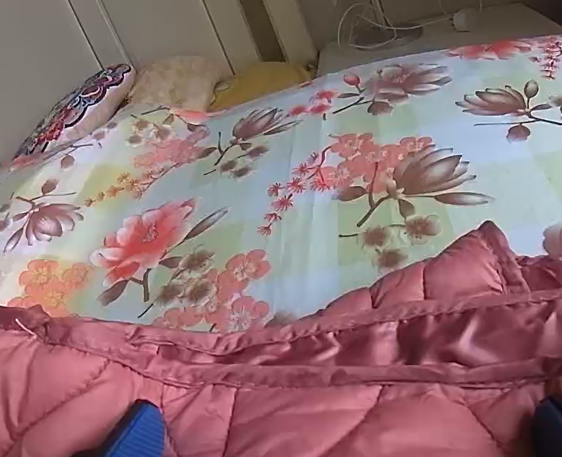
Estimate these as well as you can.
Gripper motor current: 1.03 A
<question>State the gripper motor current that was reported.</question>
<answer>The reported gripper motor current is 1.03 A.</answer>
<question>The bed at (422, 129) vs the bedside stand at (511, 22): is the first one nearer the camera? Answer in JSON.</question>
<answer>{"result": true}</answer>
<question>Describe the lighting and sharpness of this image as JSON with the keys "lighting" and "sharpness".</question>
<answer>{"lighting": "soft and fairly dim indoors", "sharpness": "slightly soft"}</answer>
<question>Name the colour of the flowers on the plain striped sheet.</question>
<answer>The sheet is floral, not plain striped; its flowers are coral-pink, orange and brown.</answer>
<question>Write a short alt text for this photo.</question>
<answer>A quilted, padded pink item lies across a bed covered in a floral sheet, with pillows at the far end.</answer>
